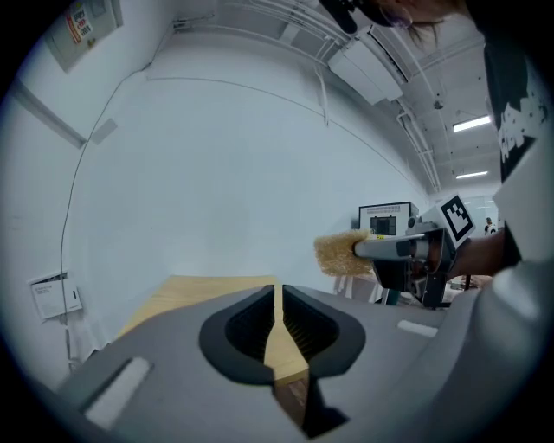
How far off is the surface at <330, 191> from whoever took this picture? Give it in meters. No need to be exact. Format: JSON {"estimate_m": 1.01}
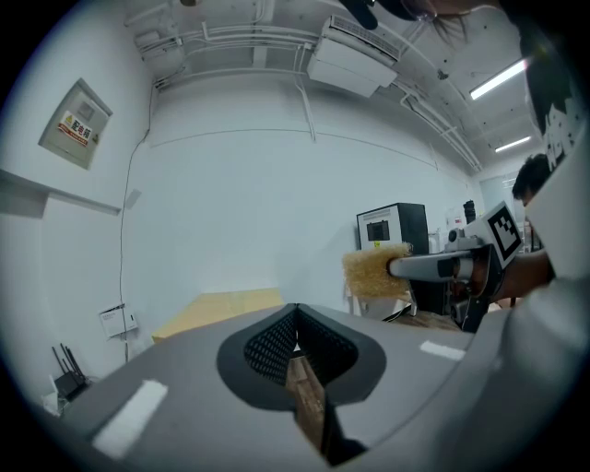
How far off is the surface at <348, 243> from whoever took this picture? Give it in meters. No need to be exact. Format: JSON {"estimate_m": 1.21}
